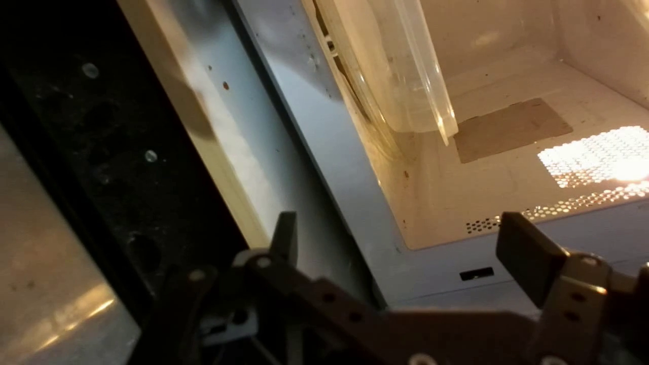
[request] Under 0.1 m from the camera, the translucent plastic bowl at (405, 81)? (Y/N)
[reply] N.
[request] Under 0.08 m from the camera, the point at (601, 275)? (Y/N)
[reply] N.
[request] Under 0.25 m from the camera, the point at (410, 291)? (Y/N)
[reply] N.
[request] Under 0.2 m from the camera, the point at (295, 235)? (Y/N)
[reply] Y.
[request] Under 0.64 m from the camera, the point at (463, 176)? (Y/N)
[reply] Y.
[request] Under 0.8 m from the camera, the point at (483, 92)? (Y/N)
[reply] Y.
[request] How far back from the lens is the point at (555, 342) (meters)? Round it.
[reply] 0.07 m.
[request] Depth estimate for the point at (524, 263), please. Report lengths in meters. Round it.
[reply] 0.14 m.
